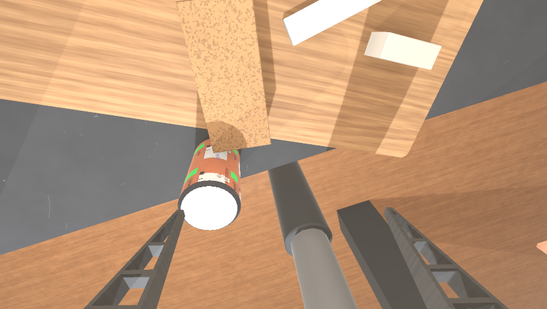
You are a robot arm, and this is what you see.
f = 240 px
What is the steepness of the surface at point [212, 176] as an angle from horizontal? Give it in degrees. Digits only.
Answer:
90
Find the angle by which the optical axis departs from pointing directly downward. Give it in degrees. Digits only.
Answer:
28
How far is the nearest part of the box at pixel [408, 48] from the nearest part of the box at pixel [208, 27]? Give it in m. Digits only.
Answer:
0.143
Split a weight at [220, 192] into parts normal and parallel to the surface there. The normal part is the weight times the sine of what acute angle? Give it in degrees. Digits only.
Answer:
89
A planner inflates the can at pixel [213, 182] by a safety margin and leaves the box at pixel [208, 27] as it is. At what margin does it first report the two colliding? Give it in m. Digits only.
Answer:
0.005
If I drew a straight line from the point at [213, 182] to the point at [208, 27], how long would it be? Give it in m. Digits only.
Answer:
0.151
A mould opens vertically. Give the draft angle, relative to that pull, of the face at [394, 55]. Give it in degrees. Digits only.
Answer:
90
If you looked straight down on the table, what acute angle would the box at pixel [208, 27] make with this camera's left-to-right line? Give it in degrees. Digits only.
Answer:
84
